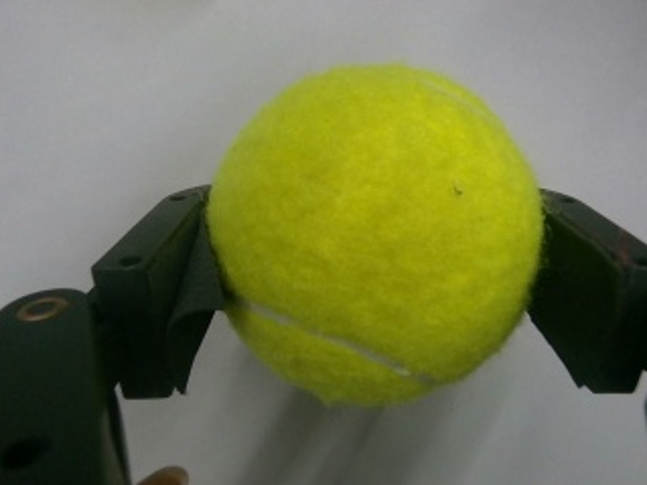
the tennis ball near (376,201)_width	6.0 centimeters
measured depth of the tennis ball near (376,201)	6.9 centimeters
